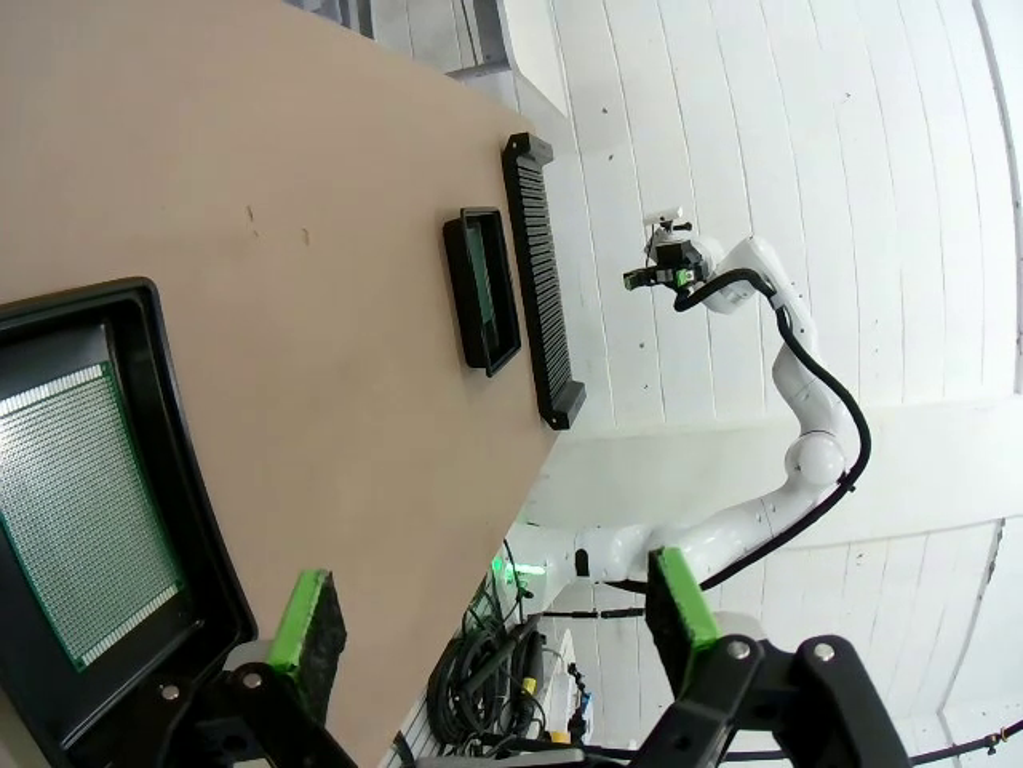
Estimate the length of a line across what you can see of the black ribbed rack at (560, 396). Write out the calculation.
Physical size ≈ 47.5 cm
Opposite edges: (524, 133), (564, 429)
Size in the image = √((564 - 524)² + (429 - 133)²) = 299 px
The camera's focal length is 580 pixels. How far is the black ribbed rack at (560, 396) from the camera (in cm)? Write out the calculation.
Distance from the camera = focal length · physical size / size in the image = 580 · 47.5 / 299 = 92.1 cm
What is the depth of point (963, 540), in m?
1.877
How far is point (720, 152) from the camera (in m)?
1.823
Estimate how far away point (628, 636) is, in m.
2.376
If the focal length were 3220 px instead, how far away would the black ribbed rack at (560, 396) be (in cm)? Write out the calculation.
Distance from the camera = focal length · physical size / size in the image = 3220 · 47.5 / 299 = 511.5 cm
